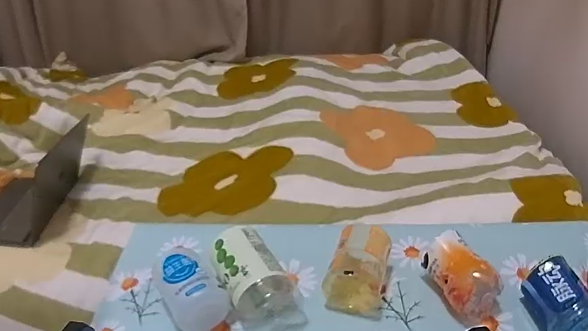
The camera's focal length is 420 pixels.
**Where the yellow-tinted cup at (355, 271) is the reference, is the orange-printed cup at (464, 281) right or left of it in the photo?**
Right.

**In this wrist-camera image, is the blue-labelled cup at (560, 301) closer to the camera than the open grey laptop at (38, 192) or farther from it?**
Closer.

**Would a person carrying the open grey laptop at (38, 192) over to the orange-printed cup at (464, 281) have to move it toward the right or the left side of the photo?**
Right.

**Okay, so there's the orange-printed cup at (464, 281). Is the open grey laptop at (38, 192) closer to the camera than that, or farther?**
Farther.

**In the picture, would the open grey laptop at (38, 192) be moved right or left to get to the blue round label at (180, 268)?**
Right.

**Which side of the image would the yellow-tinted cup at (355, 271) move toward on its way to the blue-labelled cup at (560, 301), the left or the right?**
Right.

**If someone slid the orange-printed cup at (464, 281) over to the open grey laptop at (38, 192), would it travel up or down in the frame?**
Up.

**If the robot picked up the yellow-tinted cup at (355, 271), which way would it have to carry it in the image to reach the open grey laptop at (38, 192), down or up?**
Up.

